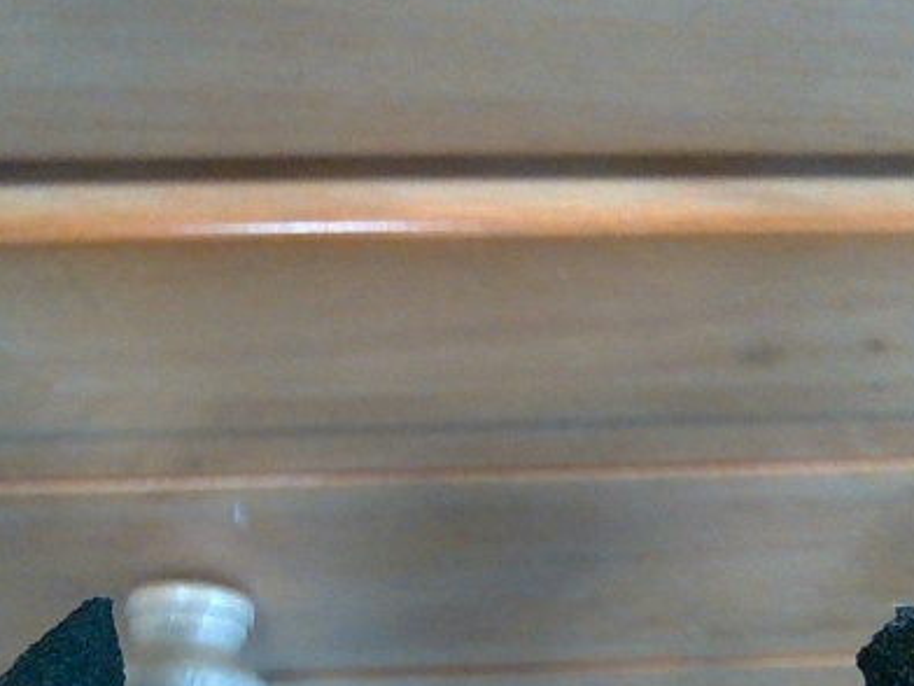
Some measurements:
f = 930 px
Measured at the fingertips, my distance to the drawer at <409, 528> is 0.02 m.
